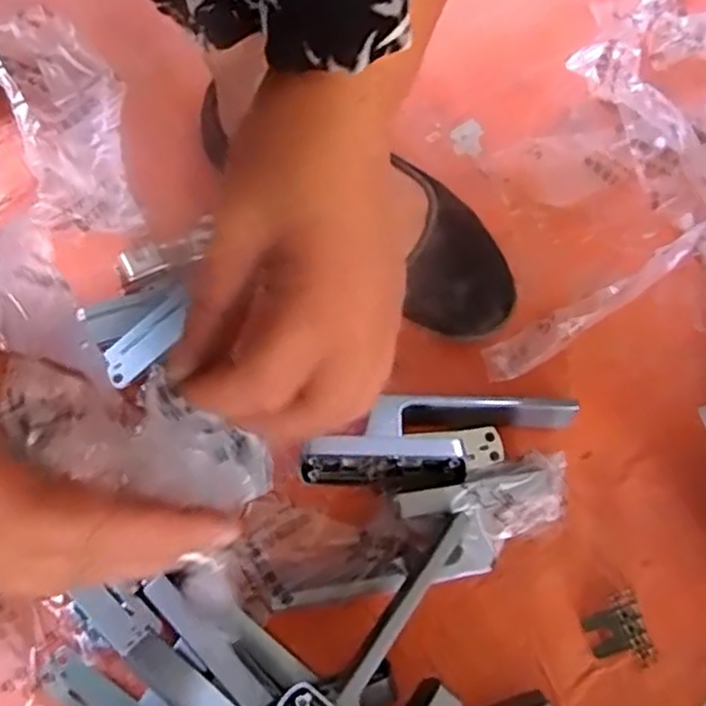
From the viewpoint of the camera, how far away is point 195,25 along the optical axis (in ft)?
1.094

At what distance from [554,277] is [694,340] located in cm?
10.9

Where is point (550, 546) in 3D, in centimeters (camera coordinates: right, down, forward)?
(12.7, 12.4, 46.1)

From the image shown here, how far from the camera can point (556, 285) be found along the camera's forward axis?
0.515 meters

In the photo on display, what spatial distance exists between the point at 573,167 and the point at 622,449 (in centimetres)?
21.3

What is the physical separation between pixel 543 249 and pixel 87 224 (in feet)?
1.037

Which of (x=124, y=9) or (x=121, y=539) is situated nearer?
(x=121, y=539)

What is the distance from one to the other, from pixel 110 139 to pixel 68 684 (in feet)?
1.130

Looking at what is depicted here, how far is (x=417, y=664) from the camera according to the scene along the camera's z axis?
426 millimetres

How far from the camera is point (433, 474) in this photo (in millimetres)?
438

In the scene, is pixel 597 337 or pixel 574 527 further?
pixel 597 337

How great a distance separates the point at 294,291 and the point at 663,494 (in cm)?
35.1

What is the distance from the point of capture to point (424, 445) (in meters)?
0.436

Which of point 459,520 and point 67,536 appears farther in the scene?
point 459,520

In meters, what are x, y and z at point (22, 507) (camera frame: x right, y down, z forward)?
(-0.104, 0.049, 0.226)

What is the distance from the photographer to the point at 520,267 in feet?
1.701

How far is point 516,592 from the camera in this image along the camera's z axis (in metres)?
0.446

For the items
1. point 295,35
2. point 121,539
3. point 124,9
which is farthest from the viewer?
point 124,9

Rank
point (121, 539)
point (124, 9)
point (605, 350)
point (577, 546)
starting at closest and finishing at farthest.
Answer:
point (121, 539) < point (577, 546) < point (605, 350) < point (124, 9)

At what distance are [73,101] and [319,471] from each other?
0.307 metres

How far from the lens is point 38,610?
1.395 ft

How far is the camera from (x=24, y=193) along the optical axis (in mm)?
515

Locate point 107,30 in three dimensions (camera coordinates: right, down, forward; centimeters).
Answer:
(-20.0, -26.4, 58.7)
